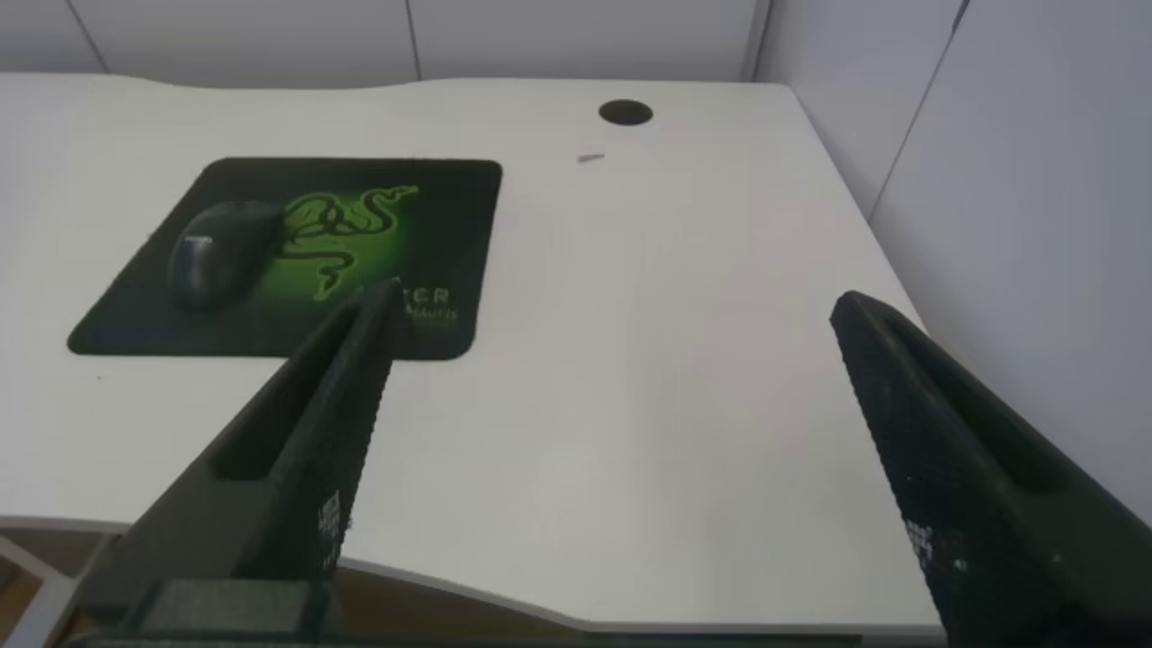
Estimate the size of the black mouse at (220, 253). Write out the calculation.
True size ~ 9.7 cm
Edge pixels: (187, 307), (253, 201)
Size in the image = sqrt((253 - 187)**2 + (307 - 201)**2) = 125 px
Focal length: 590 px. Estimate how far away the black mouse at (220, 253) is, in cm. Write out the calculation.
Depth = focal length * true size / size in the image = 590 * 9.7 / 125 = 45.8 cm
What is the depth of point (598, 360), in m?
0.387
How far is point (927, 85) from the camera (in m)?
0.435
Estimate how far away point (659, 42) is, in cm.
69.3
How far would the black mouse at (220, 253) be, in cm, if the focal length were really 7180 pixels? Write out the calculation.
Depth = focal length * true size / size in the image = 7180 * 9.7 / 125 = 557.2 cm
